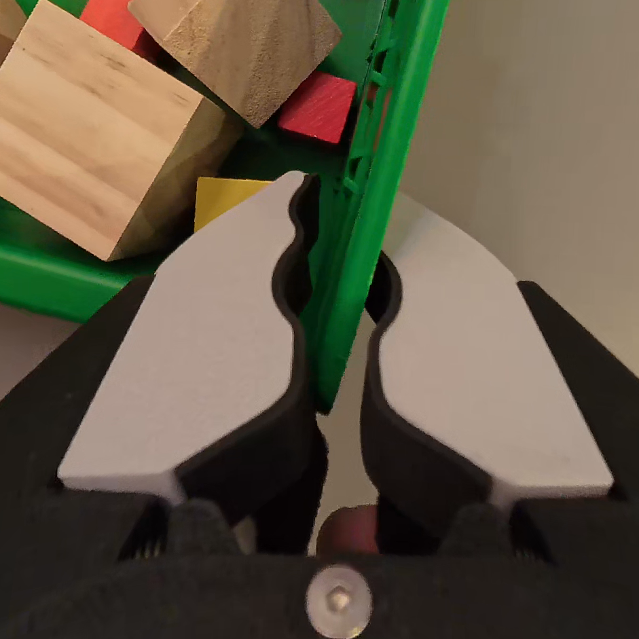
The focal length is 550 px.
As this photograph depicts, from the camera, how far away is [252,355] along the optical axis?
0.08 metres

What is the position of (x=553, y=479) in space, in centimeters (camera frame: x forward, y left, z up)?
(6.7, -2.7, -1.8)

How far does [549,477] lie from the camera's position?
0.221 feet

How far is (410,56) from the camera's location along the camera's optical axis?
0.09m

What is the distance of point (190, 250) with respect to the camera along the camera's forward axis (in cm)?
9.9

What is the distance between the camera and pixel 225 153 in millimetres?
167

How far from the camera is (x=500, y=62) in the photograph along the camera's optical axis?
0.570 feet

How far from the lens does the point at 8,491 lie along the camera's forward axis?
0.220ft

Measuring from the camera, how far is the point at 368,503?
0.20 m

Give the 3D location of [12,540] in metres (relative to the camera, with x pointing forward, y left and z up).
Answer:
(0.063, 0.032, -0.022)

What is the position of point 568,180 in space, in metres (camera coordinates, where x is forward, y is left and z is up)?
(0.180, -0.086, 0.049)

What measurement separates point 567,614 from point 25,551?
2.09 inches

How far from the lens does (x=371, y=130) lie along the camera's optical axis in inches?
4.36
